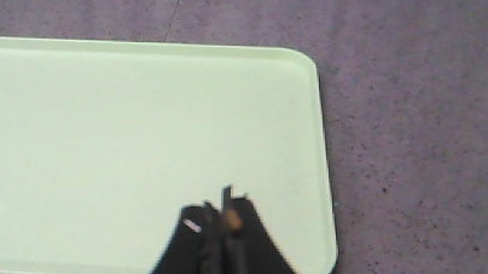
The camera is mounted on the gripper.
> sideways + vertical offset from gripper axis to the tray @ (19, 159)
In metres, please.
0.141 metres left and 0.131 metres down
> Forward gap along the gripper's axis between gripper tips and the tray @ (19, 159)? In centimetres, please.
28.8 centimetres
